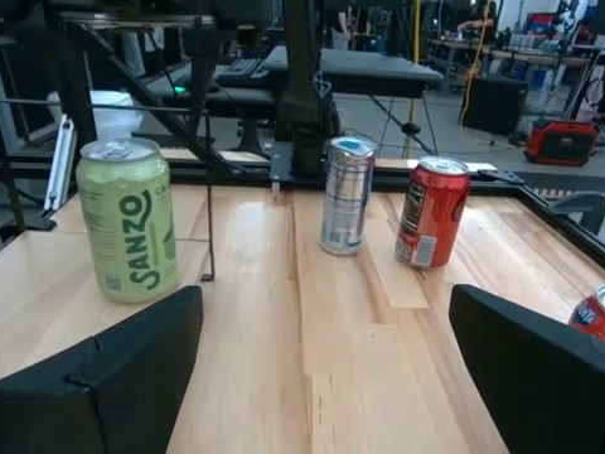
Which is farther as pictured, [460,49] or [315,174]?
[460,49]

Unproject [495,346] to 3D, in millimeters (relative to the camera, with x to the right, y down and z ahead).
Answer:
(41, 25, 87)

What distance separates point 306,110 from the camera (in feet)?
2.01

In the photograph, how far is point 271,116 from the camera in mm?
1049

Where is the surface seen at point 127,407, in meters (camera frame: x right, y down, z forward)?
(-0.030, 0.031, 0.069)

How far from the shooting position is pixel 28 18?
0.24 metres

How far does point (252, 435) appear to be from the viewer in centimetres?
28.1

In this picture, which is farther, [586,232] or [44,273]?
[586,232]

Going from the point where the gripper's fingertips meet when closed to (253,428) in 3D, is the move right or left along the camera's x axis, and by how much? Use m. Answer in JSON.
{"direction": "left", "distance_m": 0.042}

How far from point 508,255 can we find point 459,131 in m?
4.24

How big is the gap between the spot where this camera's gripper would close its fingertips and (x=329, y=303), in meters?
0.32

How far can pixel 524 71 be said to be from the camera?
4.62 m

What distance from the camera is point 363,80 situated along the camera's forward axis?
104.6cm

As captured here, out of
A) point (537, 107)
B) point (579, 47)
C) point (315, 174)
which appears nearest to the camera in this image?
point (315, 174)

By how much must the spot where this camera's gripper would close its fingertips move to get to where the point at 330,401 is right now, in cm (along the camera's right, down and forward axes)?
(1.4, 11.4, 20.3)

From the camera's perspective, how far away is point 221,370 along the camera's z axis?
0.33 meters

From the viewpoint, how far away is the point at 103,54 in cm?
58.5

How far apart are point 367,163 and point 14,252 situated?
37.0 cm

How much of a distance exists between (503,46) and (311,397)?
5306mm

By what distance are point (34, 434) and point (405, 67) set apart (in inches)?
47.49

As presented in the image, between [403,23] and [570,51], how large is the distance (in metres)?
3.81

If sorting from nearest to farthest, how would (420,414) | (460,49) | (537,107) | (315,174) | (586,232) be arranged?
(420,414), (586,232), (315,174), (537,107), (460,49)

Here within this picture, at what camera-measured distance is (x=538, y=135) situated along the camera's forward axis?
3.56 metres

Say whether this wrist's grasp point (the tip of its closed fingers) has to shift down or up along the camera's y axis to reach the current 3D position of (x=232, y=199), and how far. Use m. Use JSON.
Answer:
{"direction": "up", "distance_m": 0.061}

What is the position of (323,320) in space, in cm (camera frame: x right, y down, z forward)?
(2.0, 9.1, 39.6)

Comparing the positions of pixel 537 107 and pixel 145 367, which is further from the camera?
pixel 537 107

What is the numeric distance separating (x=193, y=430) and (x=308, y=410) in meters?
0.08
